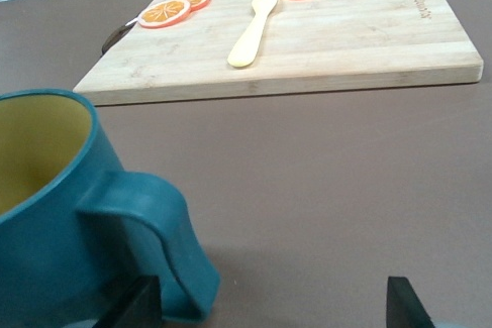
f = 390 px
fingertips to the cup, full move in tool frame pls
(in centimetres)
=> Left: 6.1 centimeters, up: 4.2 centimeters and back: 4.0 centimeters
In a straight line, how far is the cutting board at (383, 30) from the fingertips (centimetres)?
=> 26.0 centimeters
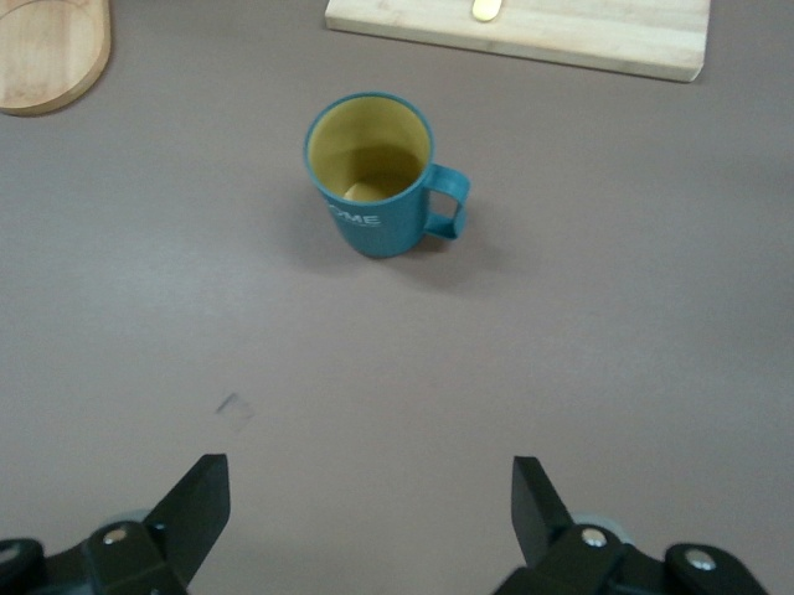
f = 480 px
fingertips to the cutting board at (646, 37), full move in tool frame pls
(in centimetres)
=> Right: 21.9 centimeters, up: 26.5 centimeters and forward: 26.4 centimeters
In a straight line, how far is the cup from the fingertips (centimetres)?
=> 26.5 centimeters
